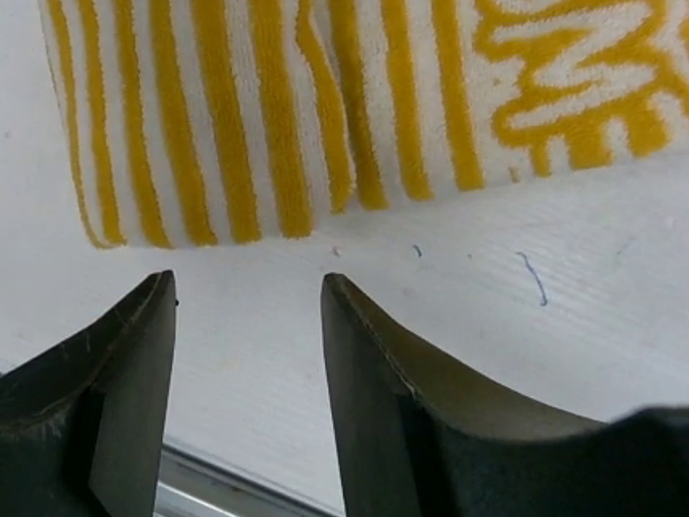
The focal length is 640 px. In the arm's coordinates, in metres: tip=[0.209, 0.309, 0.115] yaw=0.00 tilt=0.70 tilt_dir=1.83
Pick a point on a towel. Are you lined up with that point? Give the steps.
Towel: pixel (313, 16)
Spot straight below the gripper: (284, 237)
Offset right in the picture ≈ 0.006 m
Offset up in the picture ≈ 0.068 m
Picture right, in the arm's axes = (cos(yaw), sin(yaw)) = (cos(0.00), sin(0.00)) = (1.000, 0.000)
Picture up, in the arm's axes = (-sin(yaw), cos(yaw)) = (0.000, 1.000)
Move = offset right × picture right + offset up × picture up = 0.006 × (1.000, 0.000) + 0.068 × (0.000, 1.000) = (0.006, 0.068) m
Goal = tip + move = (0.209, 0.309) + (0.006, 0.068) = (0.215, 0.377) m
Length of the move = √(0.006² + 0.068²) = 0.068 m
Lined up (within 0.02 m)? 0.068 ≥ 0.02, so no
